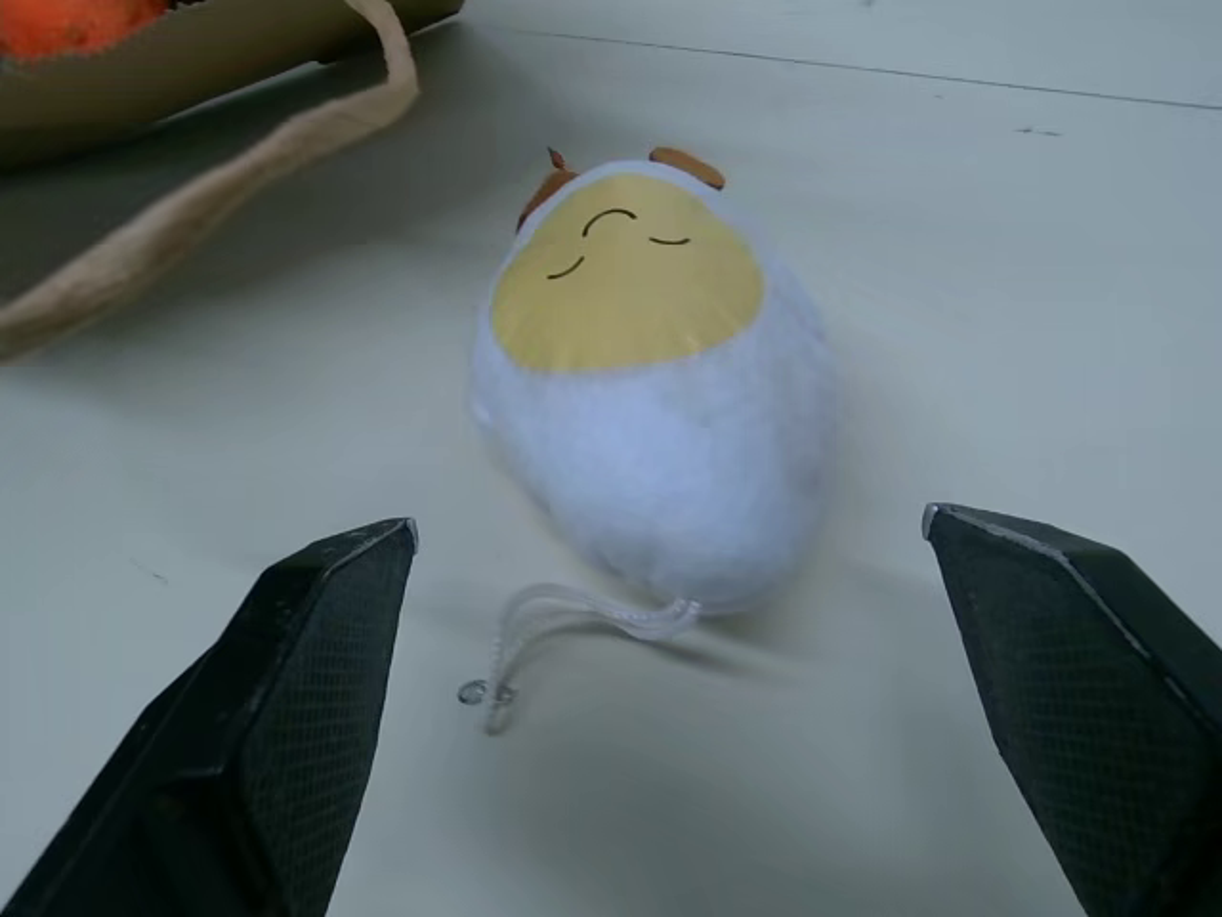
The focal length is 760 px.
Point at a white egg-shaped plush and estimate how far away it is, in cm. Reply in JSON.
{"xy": [650, 381], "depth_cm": 11.5}
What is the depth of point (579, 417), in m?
0.118
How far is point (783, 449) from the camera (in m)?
0.116
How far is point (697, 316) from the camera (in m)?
0.120
